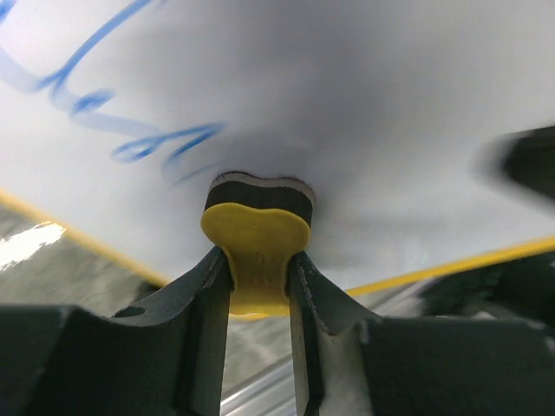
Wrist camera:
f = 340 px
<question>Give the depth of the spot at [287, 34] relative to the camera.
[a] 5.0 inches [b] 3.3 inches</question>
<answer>[b] 3.3 inches</answer>
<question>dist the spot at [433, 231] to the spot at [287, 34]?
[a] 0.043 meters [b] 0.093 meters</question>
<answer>[b] 0.093 meters</answer>
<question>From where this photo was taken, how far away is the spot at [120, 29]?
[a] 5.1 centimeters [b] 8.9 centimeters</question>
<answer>[b] 8.9 centimeters</answer>
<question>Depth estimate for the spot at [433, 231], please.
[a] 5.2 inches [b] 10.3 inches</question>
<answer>[a] 5.2 inches</answer>
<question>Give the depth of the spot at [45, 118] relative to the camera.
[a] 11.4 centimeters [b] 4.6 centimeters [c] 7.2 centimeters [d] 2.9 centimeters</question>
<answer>[a] 11.4 centimeters</answer>
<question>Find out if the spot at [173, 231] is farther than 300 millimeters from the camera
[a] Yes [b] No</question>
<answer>[b] No</answer>
